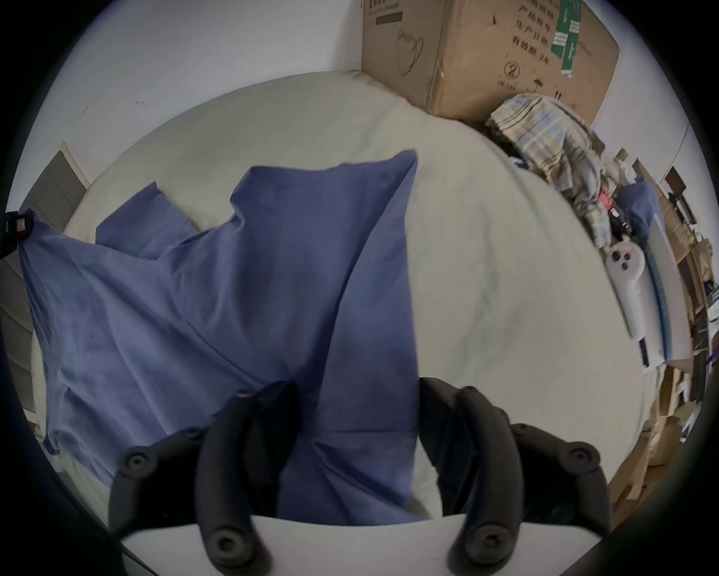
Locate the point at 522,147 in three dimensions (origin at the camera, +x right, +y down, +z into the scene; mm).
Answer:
(233, -202, 199)

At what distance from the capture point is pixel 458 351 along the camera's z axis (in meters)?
0.107

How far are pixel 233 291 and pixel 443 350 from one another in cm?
12.4

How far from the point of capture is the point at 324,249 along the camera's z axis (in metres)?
0.130

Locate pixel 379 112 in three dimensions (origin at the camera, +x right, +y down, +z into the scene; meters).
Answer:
(0.028, -0.251, 0.236)

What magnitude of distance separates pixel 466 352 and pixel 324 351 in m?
0.079

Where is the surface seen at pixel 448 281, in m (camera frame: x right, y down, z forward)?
(0.055, -0.004, 0.124)

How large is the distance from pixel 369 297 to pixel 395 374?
0.044 meters

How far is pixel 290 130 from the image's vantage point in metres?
0.202

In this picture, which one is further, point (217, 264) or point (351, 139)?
point (351, 139)

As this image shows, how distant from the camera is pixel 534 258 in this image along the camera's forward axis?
0.456ft

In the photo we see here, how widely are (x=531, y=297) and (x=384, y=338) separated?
4.58 inches

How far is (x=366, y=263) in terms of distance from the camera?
0.126 meters

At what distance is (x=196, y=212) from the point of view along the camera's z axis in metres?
0.142

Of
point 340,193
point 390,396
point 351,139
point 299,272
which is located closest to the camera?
point 390,396

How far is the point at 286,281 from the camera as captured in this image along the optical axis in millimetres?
122

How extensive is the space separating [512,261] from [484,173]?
0.117 metres

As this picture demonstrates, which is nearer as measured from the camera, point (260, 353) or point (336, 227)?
point (260, 353)

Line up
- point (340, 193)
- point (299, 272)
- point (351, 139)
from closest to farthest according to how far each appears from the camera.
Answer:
point (299, 272)
point (340, 193)
point (351, 139)

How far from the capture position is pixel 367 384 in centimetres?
10.1

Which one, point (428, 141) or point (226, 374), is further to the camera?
point (428, 141)

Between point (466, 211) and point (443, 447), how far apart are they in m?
0.163

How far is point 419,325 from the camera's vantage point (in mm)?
113
